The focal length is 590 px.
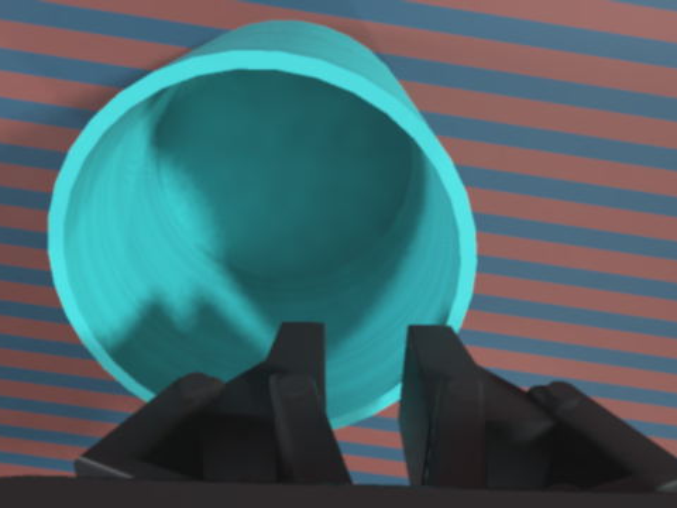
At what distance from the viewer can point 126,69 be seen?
17.8 centimetres

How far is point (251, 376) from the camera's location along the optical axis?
9.5cm

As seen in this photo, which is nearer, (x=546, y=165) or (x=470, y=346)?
(x=546, y=165)

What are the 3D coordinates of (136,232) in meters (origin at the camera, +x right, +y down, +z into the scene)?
(-0.056, -0.006, 0.161)

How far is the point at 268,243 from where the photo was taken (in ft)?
0.653

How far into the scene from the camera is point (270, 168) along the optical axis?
188 mm

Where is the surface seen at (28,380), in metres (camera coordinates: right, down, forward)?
(-0.122, 0.050, 0.226)

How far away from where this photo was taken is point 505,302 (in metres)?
0.215

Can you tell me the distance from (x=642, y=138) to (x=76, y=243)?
168 mm

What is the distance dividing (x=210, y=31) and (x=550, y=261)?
0.135 m

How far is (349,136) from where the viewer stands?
7.24 inches

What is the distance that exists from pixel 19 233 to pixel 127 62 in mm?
73

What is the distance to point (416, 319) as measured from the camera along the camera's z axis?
0.143 meters

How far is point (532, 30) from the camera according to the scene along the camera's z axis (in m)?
0.176

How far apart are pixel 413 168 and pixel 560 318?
0.082 m

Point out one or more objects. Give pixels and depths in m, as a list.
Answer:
- mug [261, 218]: 0.195 m
